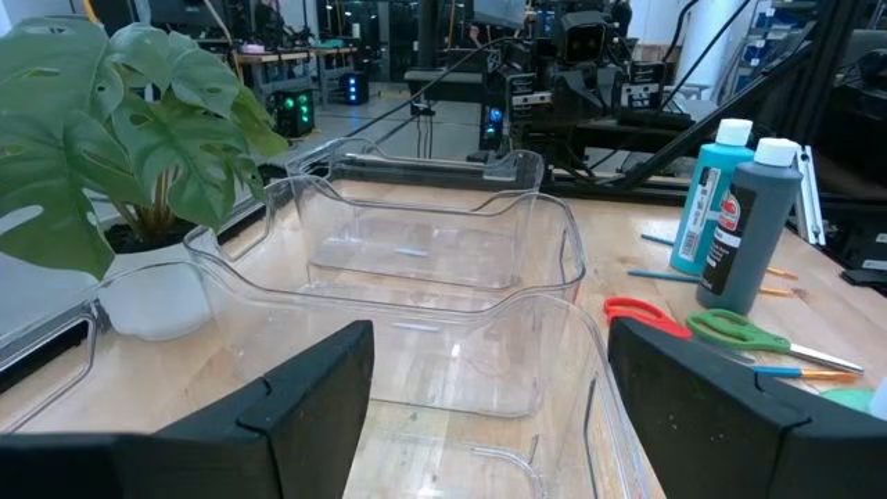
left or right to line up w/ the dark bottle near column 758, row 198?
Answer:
My answer: right.
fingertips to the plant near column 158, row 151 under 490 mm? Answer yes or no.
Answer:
Yes.
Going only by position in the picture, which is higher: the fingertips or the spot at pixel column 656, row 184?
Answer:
In the picture, the spot at pixel column 656, row 184 appears higher than the fingertips.
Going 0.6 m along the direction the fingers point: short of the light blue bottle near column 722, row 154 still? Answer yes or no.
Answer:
No.
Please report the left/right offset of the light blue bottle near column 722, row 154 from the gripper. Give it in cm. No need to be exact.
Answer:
Roughly 26 cm to the right for the light blue bottle near column 722, row 154.
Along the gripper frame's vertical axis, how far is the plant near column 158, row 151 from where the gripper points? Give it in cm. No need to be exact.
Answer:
In the tool frame, the vertical correction needed to align with the plant near column 158, row 151 is 2 cm up.
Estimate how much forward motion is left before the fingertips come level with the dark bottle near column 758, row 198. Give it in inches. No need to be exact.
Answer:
Looks like 11 in.
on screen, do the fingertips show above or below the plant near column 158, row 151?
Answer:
In the image, the fingertips are below the plant near column 158, row 151.
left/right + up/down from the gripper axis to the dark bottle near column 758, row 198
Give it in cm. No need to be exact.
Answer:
Aligning the claw with the dark bottle near column 758, row 198 in the gripper frame takes 25 cm to the right and 3 cm down.
